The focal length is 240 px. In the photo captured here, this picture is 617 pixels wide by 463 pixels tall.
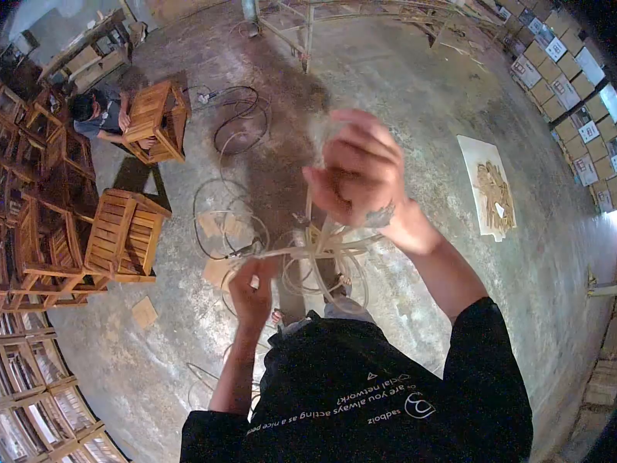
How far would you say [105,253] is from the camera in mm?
936

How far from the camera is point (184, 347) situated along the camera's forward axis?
124.8cm

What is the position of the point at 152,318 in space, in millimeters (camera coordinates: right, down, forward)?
(-1034, 576, 1258)

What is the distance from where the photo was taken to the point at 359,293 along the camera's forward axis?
4.710ft

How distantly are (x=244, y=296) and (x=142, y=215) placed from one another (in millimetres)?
1401

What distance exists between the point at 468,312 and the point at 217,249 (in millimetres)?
1405

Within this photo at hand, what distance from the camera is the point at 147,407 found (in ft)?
3.395

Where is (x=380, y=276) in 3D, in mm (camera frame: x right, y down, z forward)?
(471, 283, 1472)

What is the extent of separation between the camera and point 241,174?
152.9 centimetres

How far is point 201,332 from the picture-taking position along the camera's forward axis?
1.298 meters

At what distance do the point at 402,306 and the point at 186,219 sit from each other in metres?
1.542

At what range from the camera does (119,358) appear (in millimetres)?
1116

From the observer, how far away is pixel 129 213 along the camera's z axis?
993 mm

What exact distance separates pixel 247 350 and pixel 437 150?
2044mm

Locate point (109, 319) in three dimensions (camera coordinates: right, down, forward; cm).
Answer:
(-141.4, 61.9, 116.3)

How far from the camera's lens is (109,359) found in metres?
1.076
